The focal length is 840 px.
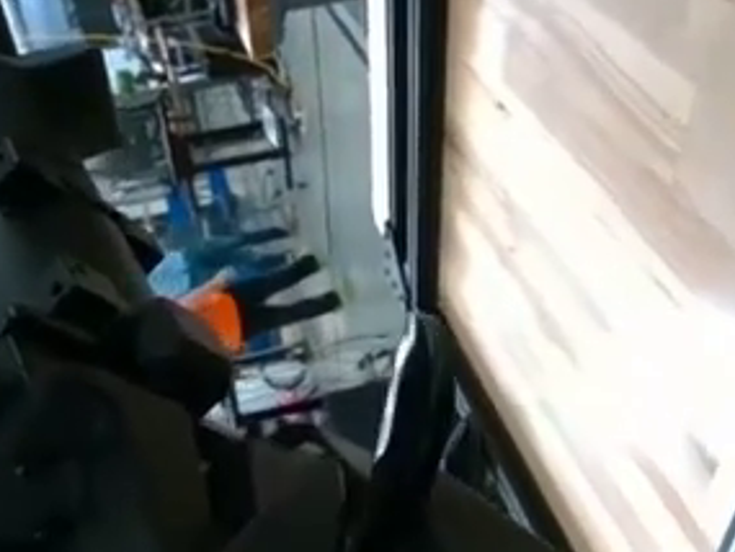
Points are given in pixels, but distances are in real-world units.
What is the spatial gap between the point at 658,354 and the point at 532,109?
155mm

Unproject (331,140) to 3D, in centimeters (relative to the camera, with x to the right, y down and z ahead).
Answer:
(-21.4, -74.0, 471.6)

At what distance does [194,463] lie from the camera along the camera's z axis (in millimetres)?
137

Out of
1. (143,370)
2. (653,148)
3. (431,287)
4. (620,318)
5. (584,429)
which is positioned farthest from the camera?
(431,287)

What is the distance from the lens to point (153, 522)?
126 millimetres

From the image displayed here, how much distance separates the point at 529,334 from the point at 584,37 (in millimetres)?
203

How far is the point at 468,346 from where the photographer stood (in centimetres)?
66.8

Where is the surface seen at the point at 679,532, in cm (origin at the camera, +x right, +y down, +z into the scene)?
(15.1, 12.5, 40.9)

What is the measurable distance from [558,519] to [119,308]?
18.17 inches

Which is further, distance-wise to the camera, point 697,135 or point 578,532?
point 578,532

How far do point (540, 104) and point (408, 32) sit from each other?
16.4 cm

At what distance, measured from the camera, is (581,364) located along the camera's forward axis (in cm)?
47.7

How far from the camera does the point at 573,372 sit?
49.0 cm

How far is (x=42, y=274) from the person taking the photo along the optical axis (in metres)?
0.157

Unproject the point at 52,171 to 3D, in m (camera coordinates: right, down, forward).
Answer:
(-0.071, -0.023, 0.186)

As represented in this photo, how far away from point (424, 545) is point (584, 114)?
0.363m

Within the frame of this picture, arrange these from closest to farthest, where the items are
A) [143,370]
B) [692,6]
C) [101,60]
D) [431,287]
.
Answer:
[143,370], [101,60], [692,6], [431,287]

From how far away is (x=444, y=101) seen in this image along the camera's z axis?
60.3 cm

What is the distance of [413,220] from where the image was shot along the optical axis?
0.673m

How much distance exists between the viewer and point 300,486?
92mm

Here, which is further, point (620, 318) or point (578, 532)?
point (578, 532)

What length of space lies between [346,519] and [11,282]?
0.314 ft
